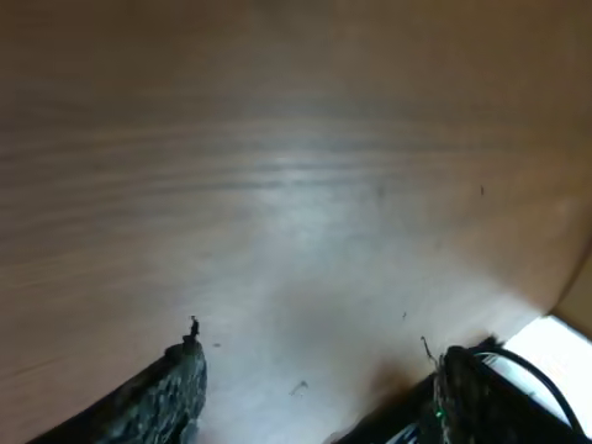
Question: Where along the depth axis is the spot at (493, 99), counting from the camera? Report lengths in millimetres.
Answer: About 288 millimetres.

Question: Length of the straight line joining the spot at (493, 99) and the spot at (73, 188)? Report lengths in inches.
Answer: About 10.9 inches.

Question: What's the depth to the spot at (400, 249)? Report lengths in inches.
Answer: About 12.1 inches.

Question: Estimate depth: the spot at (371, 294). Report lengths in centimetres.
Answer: About 31.6 centimetres.

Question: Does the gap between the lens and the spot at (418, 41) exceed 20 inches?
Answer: Nope.

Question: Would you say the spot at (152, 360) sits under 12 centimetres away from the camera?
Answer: Nope.

